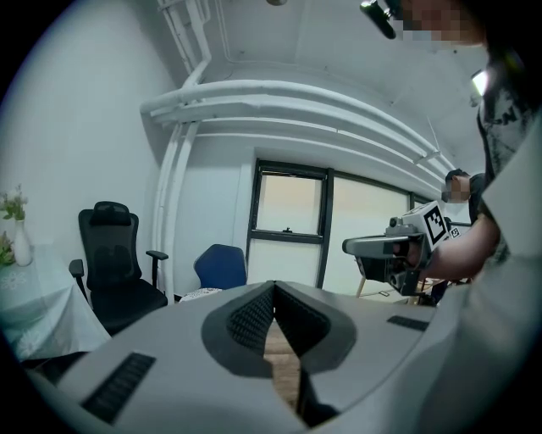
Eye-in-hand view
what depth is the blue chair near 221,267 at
94.3 cm
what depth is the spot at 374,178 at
150.5 cm
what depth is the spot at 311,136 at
124.1 cm
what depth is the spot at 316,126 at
111.1 cm
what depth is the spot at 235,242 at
118.0 cm
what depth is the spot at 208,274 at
93.6 cm
